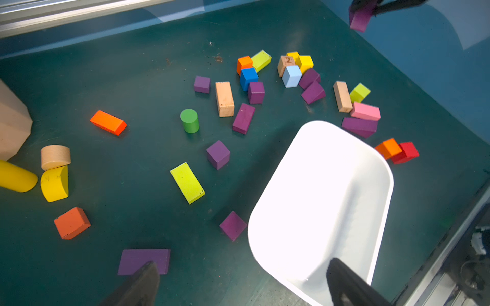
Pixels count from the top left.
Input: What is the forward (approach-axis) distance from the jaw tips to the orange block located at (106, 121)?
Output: 23.6 cm.
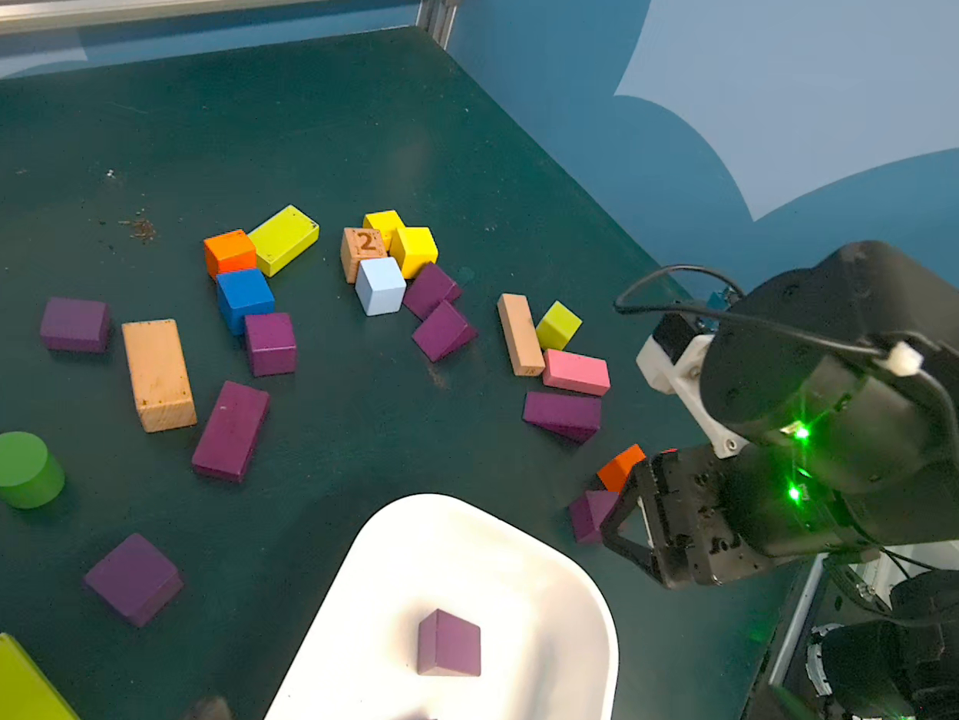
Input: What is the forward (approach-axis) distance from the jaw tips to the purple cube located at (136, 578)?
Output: 13.0 cm.
